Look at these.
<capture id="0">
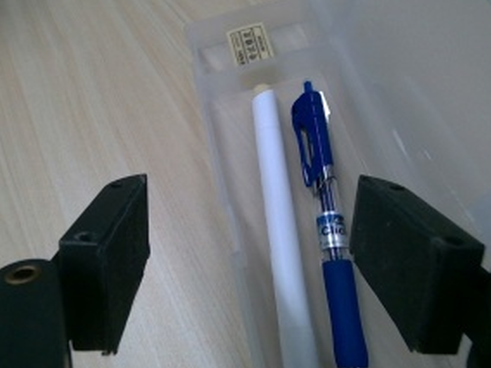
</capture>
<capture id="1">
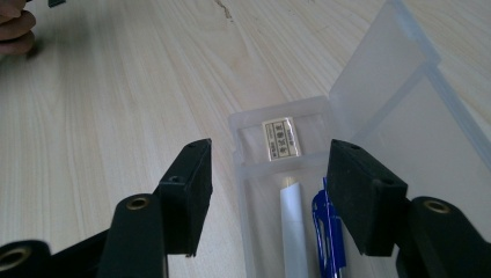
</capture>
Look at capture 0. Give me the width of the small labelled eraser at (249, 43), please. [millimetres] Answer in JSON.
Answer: {"result_mm": 20}
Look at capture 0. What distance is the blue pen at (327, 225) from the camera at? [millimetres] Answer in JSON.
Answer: {"result_mm": 155}
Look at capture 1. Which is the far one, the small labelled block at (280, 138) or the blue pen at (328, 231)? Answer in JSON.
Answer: {"result": "small labelled block"}
